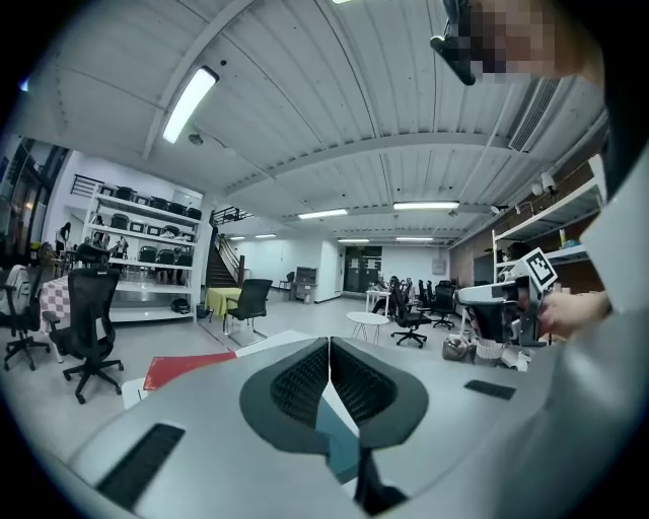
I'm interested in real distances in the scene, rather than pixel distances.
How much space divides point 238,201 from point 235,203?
10.5 centimetres

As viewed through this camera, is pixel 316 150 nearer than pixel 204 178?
Yes

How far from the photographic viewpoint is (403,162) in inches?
80.74

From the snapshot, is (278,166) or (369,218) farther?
(369,218)

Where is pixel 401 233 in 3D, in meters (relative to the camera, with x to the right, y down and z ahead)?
(2.571, -0.990, 5.005)

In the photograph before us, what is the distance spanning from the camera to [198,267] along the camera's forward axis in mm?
2639

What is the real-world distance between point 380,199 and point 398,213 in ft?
2.098

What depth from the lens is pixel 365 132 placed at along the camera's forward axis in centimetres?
160.0

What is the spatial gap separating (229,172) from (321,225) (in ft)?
11.346

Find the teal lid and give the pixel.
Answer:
(340, 446)

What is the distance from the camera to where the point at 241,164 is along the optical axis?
7.592ft

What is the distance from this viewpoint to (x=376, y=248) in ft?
17.782

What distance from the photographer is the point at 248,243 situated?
6027 millimetres

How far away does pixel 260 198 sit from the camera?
367.9 centimetres

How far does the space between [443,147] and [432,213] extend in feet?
8.486

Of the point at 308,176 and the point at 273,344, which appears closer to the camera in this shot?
the point at 273,344

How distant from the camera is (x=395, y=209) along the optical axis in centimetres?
350.3

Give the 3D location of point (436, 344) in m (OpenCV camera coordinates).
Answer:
(2.044, 1.544, 2.313)
